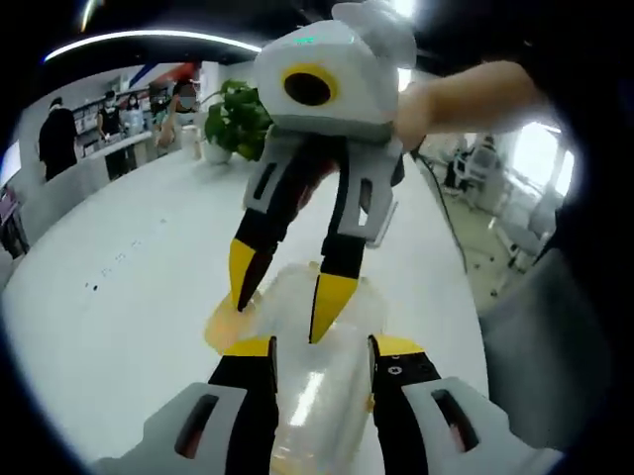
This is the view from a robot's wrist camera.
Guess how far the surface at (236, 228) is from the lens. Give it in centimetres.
Its depth is about 36.1 centimetres.
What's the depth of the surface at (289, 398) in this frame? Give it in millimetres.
Depth: 155 millimetres.
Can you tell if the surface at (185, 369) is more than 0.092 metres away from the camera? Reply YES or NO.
YES
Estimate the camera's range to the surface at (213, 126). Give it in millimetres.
About 480 millimetres from the camera.
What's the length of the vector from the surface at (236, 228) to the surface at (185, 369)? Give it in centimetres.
It's about 26.1 centimetres.
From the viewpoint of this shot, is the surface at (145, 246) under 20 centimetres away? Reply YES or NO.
NO
